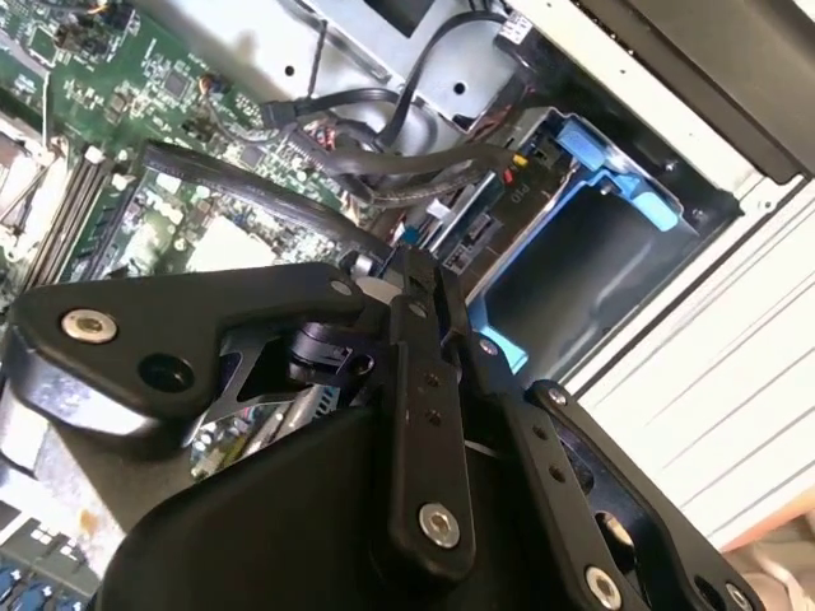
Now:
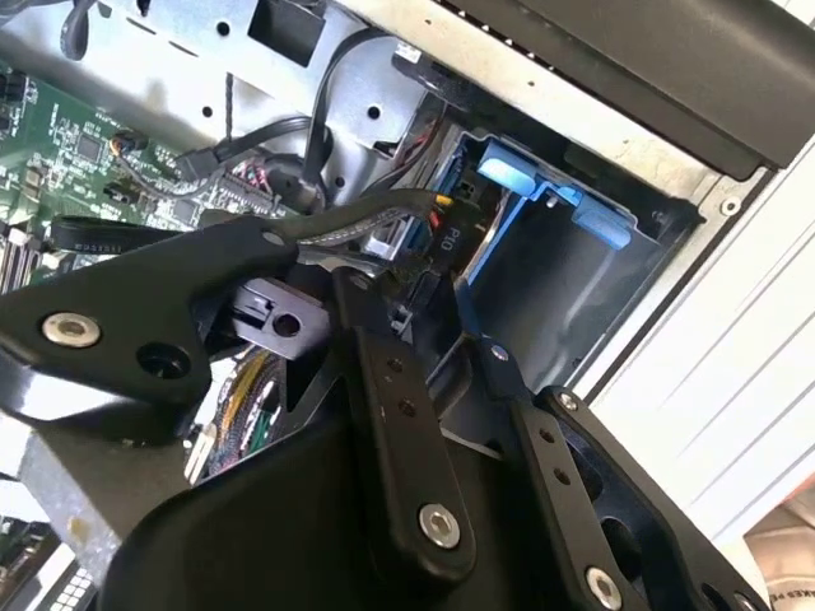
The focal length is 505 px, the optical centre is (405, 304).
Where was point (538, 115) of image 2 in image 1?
[623, 99]
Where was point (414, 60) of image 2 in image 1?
[517, 41]
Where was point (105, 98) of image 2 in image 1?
[199, 42]
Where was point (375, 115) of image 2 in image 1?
[460, 90]
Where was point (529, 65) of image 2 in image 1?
[624, 57]
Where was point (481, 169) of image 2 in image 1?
[560, 140]
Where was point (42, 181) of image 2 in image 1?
[125, 108]
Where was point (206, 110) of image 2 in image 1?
[289, 69]
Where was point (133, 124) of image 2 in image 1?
[219, 69]
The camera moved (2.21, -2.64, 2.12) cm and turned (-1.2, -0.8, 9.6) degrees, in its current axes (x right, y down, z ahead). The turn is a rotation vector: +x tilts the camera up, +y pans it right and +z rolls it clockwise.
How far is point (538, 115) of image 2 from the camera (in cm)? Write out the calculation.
Match in image 1: (623, 99)
Lens distortion: small
Without the rotation = (623, 99) rotated by (1.2, 0.8, -9.6) degrees = (595, 51)
Parallax in y = 51 - 115 = -64 px
Pixels from centre = 51 - 304 = -253 px
Depth = (focal length × move down - pixels from centre × move ahead) / parallax = (505 × (-2.64) - (-253) × 2.12) / (-64) = (-1333.2 - (-536.36)) / (-64) = -796.84 / (-64) = 12.5 cm
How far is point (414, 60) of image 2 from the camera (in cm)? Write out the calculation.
Match in image 1: (517, 41)
Lens distortion: small
Without the rotation = (517, 41) rotated by (1.2, 0.8, -9.6) degrees = (479, 11)
Parallax in x = 479 - 414 = 65 px
Pixels from centre = 479 - 405 = 74 px
Depth = (focal length × move right - pixels from centre × move ahead) / parallax = (505 × 2.21 - 74 × 2.12) / 65 = (1116.05 - 156.88) / 65 = 959.17 / 65 = 14.8 cm
